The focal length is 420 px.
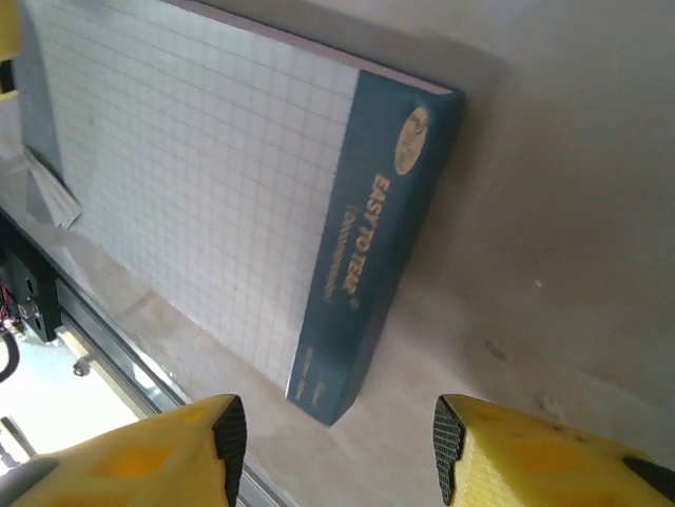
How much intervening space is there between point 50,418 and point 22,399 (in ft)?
0.21

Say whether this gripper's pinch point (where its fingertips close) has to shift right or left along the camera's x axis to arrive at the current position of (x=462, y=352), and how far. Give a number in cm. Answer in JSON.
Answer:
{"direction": "right", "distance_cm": 2.9}

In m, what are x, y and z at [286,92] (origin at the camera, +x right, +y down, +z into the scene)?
(-0.011, -0.034, 0.085)

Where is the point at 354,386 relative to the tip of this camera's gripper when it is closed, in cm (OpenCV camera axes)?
(0.4, 0.1, 2.3)

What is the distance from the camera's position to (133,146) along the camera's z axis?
0.12 meters

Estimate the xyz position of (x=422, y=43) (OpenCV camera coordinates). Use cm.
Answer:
(1.6, -4.0, 7.7)

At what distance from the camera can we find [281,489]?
0.18 metres

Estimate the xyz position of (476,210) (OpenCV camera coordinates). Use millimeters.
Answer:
(28, -10, 84)

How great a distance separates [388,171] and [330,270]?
2.8 centimetres

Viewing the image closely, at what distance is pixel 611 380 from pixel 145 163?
0.13 metres

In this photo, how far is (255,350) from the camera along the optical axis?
0.13m

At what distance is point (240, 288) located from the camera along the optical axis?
122 millimetres

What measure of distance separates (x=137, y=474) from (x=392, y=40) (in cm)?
9.0

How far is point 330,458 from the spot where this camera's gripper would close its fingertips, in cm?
6.5

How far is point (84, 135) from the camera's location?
0.435 feet

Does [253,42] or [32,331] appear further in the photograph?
[32,331]

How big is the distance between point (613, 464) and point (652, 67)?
2.33 inches

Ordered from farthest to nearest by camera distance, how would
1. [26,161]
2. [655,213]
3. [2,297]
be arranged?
1. [2,297]
2. [26,161]
3. [655,213]

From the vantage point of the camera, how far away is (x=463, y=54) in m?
0.07

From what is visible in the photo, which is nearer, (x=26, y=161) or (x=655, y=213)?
(x=655, y=213)

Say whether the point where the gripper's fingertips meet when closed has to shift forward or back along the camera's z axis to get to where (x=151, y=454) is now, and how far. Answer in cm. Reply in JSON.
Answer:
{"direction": "back", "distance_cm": 2.5}

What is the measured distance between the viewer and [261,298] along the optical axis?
118 mm

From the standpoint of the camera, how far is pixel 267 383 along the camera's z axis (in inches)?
6.00

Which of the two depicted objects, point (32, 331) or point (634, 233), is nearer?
point (634, 233)

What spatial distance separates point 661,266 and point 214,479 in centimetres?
8.5

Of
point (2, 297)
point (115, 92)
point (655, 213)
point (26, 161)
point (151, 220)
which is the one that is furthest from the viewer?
point (2, 297)

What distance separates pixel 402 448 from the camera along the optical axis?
123 millimetres
